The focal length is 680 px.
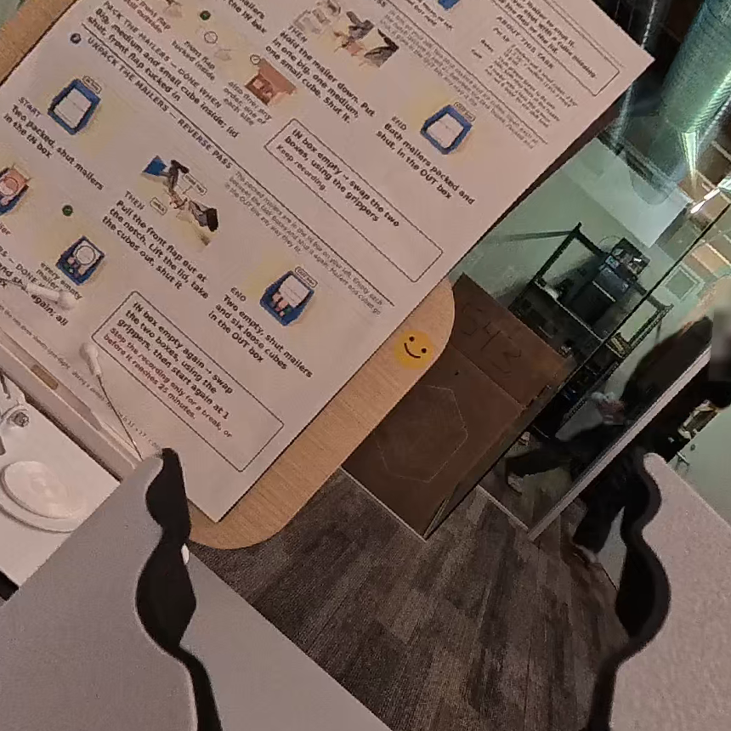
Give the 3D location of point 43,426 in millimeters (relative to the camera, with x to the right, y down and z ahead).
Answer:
(-283, 63, 629)

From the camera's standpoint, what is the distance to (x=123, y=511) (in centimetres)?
11.0

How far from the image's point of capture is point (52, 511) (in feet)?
1.753

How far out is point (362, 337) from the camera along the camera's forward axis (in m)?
0.442

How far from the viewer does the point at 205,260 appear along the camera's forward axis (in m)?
0.458

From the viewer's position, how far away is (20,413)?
59.4 centimetres

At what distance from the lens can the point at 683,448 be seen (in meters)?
4.589

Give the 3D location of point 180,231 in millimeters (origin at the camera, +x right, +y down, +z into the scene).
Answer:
(-113, -75, 462)

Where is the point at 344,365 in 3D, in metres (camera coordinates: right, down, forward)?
(-0.012, 0.006, 0.439)

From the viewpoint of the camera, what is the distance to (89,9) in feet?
1.618

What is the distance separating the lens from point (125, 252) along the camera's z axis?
0.462 meters

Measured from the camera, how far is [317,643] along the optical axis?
71.17 inches
